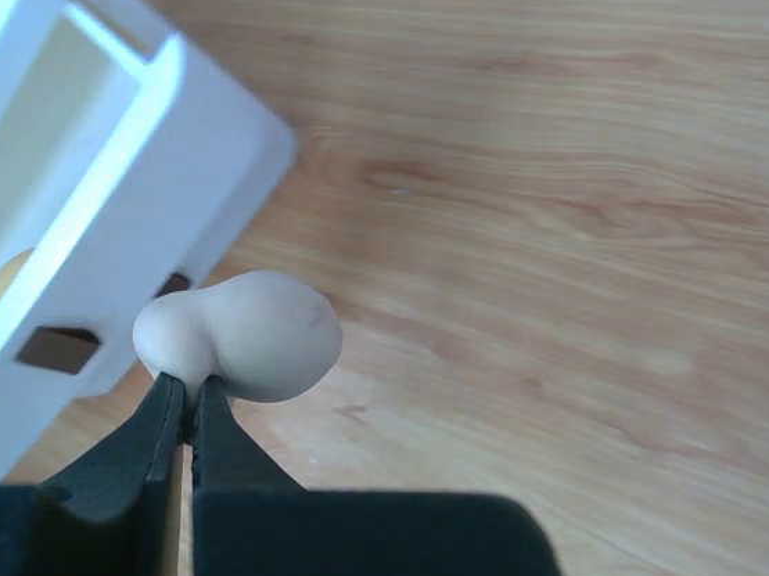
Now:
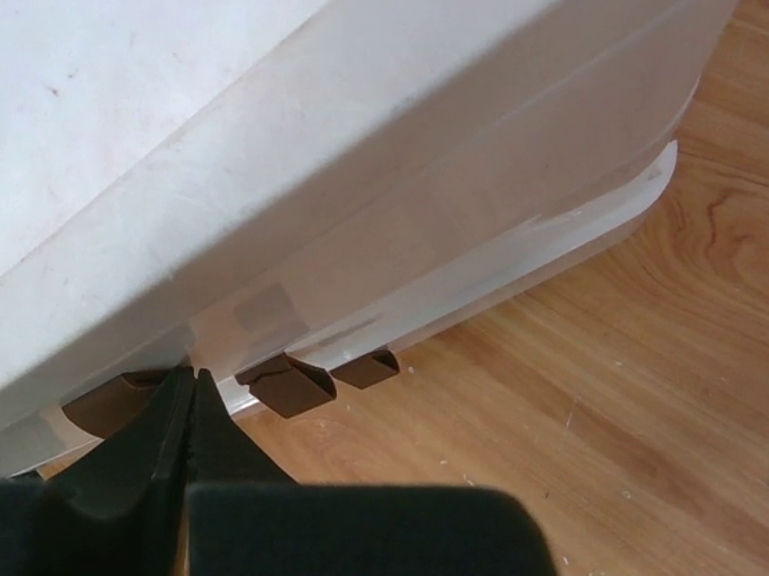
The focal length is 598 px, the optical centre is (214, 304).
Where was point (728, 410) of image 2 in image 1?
[353, 255]
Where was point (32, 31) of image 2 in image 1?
out of view
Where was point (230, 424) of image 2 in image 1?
on the gripper
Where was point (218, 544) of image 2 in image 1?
on the gripper
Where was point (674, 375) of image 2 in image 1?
[324, 246]
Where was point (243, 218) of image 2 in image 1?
out of view
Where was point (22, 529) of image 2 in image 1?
on the gripper
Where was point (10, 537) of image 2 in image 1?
on the gripper
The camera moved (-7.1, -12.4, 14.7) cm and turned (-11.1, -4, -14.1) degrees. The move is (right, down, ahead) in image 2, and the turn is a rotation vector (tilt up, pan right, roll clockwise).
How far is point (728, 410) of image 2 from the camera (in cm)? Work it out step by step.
Match in image 1: (353, 255)
Lens distortion: small
With the camera's turn undone = (353, 255) rotated by (11.1, 4, 14.1) degrees = (425, 177)
Shift in x = 425 − 728 = -303 px
Pixels from centre = 425 − 214 = 211 px
Depth = (focal length × move right − pixels from centre × move ahead) / shift = (598 × (-7.1) − 211 × 14.7) / (-303) = (-4245.8 − 3101.7) / (-303) = -7347.5 / (-303) = 24.2 cm
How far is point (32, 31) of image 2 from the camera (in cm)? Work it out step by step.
Match in image 1: out of view, so can't triangulate
Depth by eye ≈ 10.7 cm
